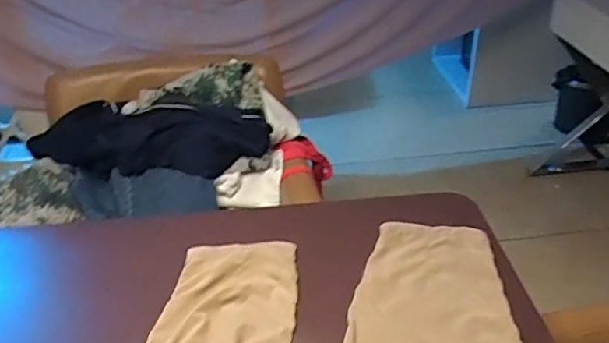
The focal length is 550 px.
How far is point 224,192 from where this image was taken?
1.244 meters

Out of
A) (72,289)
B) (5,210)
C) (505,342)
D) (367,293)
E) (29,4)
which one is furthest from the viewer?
(29,4)

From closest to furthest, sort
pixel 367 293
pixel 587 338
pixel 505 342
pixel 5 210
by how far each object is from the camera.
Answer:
pixel 505 342 < pixel 367 293 < pixel 587 338 < pixel 5 210

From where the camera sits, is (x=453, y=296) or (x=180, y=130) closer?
(x=453, y=296)

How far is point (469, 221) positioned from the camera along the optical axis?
2.853 feet

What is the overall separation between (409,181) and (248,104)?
124.5 centimetres

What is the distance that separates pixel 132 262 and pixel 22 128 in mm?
1545

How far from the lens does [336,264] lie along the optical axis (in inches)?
36.08

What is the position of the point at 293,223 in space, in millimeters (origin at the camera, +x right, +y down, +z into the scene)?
(-19, 87, 921)

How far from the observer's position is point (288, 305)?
73.8 cm

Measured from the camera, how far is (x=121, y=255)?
95.3 cm

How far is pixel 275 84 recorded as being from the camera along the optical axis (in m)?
1.363

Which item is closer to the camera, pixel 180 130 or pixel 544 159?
pixel 180 130

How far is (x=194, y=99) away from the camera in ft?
4.125

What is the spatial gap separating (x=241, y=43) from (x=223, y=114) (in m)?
1.112

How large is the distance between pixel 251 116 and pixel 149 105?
0.266 metres

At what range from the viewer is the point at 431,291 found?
0.759m

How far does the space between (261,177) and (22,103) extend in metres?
1.412

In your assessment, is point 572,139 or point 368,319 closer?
point 368,319

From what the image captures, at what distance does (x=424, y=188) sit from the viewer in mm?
2411

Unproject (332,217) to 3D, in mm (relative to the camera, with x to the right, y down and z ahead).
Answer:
(47, 77, 910)

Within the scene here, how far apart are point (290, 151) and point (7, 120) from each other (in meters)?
1.428

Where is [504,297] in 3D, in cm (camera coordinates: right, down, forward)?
(26.8, 16.9, 73.2)
